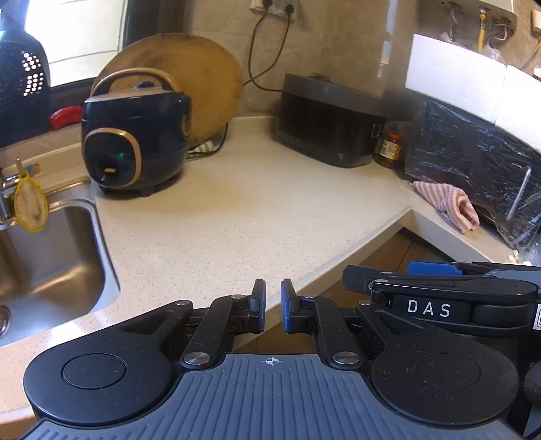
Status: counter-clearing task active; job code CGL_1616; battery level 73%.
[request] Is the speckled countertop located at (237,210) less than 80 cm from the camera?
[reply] yes
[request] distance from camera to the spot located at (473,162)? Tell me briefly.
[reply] 49.8 cm, roughly.
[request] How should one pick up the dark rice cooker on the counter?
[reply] Lift it upright by its top handle, after ensuring that it is unplugged and cool.
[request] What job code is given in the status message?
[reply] CGL_1616
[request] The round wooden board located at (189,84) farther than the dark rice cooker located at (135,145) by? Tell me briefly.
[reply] Around 21.5 cm, I think.
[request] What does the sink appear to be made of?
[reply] Stainless steel
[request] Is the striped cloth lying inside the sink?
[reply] No, the striped cloth is on the counter at the right.
